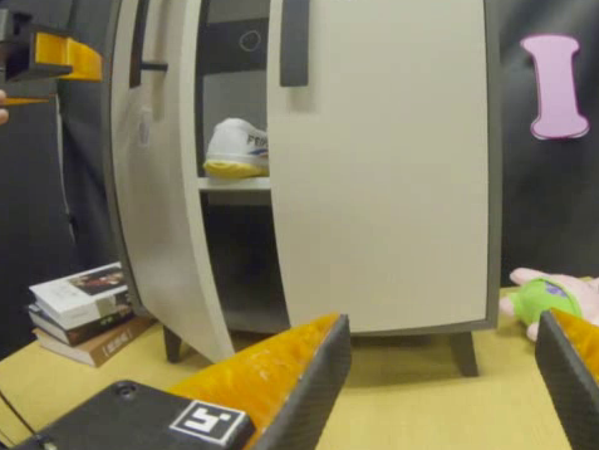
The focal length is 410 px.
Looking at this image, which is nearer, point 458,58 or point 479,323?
point 458,58

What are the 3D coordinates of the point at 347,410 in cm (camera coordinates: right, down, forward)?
(4.2, 28.4, 49.2)

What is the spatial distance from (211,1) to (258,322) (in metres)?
0.688

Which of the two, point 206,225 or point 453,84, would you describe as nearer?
point 453,84

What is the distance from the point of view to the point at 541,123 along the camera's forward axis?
2.651 ft

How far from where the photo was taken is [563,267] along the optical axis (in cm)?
89.3

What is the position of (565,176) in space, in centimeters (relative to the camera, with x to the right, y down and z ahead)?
(65.6, -12.3, 83.5)

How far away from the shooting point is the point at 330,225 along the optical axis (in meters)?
0.457

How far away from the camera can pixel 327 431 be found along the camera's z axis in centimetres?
45.4

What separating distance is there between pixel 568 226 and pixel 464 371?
24.27 inches

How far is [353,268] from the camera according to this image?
470mm

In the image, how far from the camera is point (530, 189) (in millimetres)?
867

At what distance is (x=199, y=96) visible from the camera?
2.478ft

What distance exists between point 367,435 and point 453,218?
1.081ft

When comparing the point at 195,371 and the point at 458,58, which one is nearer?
the point at 458,58

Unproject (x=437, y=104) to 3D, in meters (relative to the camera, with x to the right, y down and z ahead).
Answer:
(0.149, -0.150, 0.405)

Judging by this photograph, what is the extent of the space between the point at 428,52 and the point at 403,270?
29.0cm

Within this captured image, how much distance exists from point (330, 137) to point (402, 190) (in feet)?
0.343

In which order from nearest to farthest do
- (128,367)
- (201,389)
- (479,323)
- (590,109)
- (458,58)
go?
(201,389) < (458,58) < (479,323) < (128,367) < (590,109)

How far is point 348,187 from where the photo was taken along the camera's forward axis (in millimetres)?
442

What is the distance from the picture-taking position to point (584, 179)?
822 millimetres

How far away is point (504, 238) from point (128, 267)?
842 millimetres

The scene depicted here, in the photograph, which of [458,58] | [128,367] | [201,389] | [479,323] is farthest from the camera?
[128,367]
